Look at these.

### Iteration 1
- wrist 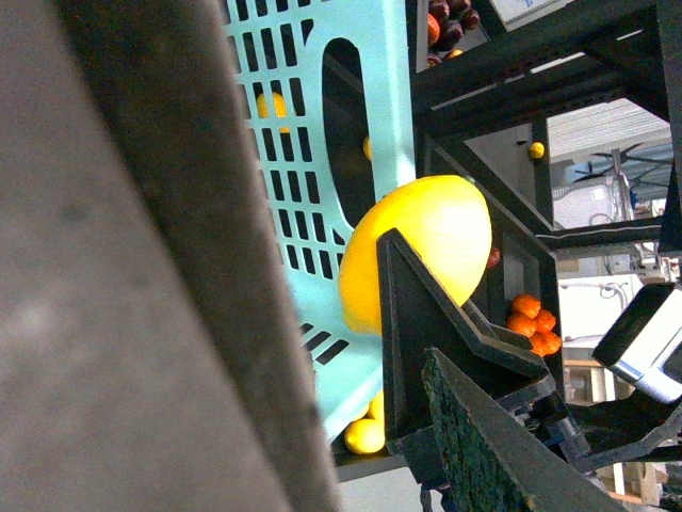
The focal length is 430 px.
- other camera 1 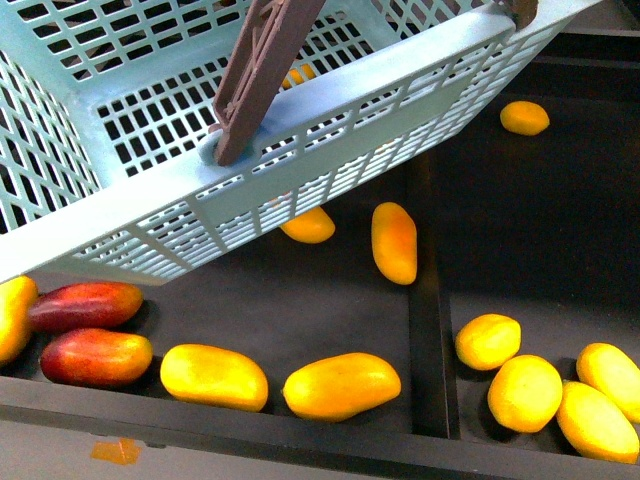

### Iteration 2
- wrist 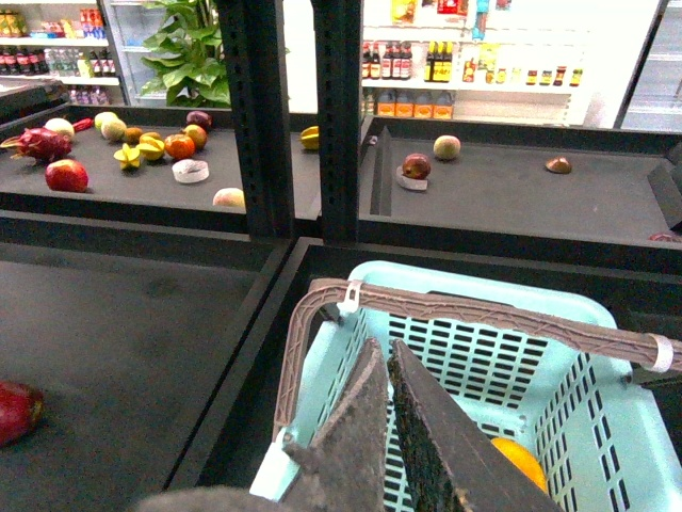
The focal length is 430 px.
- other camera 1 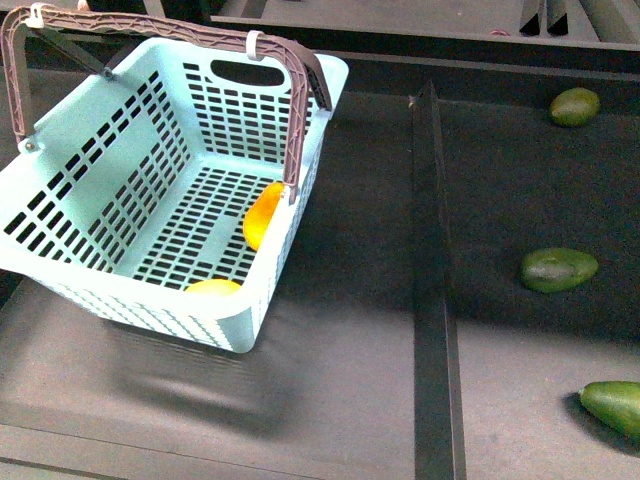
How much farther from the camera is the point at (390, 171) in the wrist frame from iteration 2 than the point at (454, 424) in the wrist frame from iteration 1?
117.5 centimeters.
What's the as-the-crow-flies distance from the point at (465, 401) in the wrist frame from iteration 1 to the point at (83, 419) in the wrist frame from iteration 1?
Roughly 8.9 centimeters.
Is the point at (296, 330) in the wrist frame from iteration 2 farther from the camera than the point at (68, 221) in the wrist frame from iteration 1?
Yep.
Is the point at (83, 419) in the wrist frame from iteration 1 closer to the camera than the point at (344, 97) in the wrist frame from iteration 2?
Yep.
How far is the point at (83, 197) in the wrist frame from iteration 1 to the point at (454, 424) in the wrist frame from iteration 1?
Roughly 10.7 centimeters.
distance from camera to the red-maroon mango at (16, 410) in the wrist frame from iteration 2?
Roughly 52.1 centimeters.
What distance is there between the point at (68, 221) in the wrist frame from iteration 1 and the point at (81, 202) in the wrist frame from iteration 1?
Roughly 0.6 centimeters.
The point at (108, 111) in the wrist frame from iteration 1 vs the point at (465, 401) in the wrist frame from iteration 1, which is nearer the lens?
The point at (465, 401) in the wrist frame from iteration 1.
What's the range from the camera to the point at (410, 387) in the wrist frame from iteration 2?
Roughly 8.4 centimeters.
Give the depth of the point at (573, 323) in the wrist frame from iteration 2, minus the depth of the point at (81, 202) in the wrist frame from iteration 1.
16.5 centimeters.
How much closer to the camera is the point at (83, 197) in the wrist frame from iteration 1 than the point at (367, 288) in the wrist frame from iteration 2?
19.4 centimeters.
